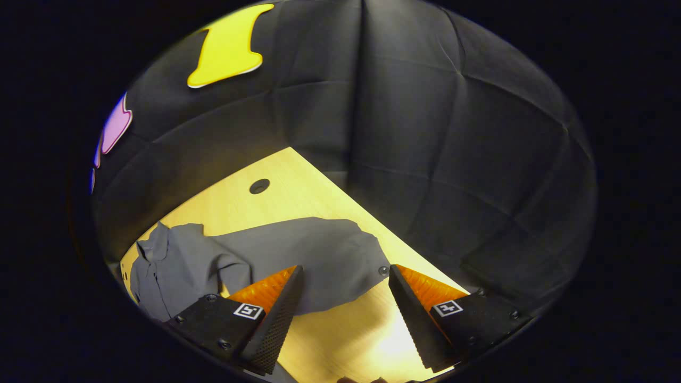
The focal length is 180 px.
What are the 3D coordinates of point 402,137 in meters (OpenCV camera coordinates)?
(0.163, -0.177, 0.412)

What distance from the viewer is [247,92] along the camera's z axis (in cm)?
22.9

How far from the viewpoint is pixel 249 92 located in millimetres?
234

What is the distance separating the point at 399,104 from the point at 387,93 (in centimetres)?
4.4

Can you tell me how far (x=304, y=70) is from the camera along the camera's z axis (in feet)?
0.83

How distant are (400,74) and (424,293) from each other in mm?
455

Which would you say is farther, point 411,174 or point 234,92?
point 411,174

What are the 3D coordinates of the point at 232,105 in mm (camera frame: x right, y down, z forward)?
(-212, -200, 238)

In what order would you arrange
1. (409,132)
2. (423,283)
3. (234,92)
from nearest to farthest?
(423,283), (234,92), (409,132)

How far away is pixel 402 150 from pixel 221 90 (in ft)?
1.51

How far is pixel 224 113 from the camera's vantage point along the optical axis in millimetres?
243

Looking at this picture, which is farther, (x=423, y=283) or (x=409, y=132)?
(x=409, y=132)

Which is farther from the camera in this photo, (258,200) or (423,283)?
(258,200)

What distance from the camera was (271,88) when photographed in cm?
25.5

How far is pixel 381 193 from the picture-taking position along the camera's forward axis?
0.56m

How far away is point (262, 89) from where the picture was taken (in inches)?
9.62

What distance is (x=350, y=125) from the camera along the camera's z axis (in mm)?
464

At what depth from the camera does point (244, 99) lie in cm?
24.3

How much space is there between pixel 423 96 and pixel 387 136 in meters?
0.16

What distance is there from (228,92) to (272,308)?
1.148 feet

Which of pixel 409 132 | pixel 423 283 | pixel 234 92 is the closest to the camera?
pixel 423 283

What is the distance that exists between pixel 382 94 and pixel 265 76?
0.28 meters

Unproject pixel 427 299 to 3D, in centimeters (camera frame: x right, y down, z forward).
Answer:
(4.7, 6.4, 6.8)
